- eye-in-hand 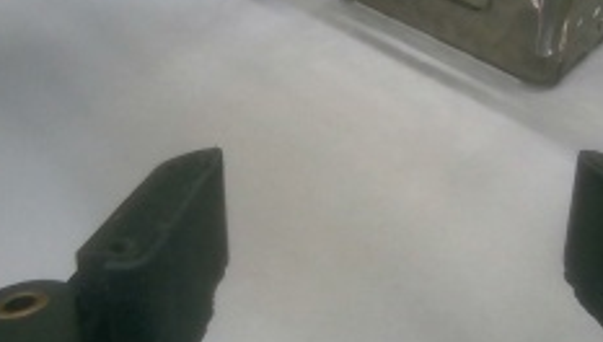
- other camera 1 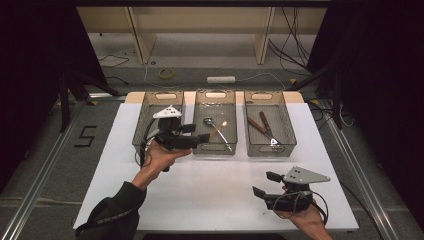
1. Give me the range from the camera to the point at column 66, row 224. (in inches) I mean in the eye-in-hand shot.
The depth is 10.4 inches.
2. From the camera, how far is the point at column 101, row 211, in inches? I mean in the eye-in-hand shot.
Roughly 10.4 inches from the viewpoint.
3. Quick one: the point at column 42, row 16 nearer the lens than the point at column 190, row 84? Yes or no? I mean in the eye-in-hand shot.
No
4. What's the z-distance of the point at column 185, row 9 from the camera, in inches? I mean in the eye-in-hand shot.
Roughly 14.5 inches from the viewpoint.
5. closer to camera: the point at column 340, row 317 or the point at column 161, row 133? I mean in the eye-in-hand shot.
The point at column 340, row 317 is nearer.
